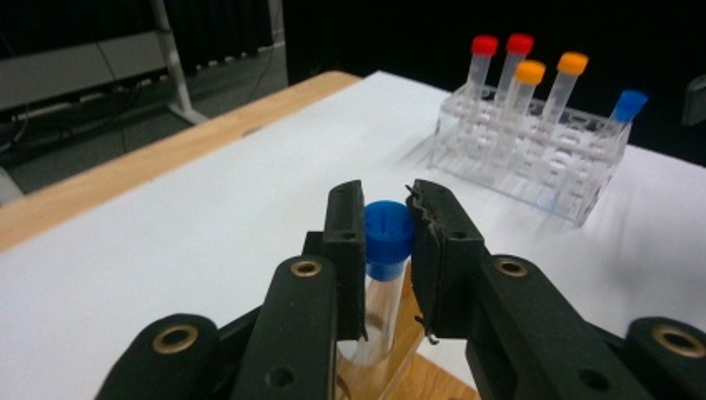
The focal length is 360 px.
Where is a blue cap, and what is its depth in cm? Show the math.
Pixel: (388, 220)
Edges: (388, 200), (388, 264)
Span in the image = 264 − 200 = 64 px
True span ≈ 1.7 cm
Depth = focal length × true span ÷ span in the image = 360 × 1.7 ÷ 64 = 9.6 cm
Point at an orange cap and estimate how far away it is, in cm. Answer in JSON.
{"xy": [530, 69], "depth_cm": 29.2}
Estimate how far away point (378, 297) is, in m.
0.103
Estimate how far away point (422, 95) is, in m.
0.534
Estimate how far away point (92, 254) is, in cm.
27.7
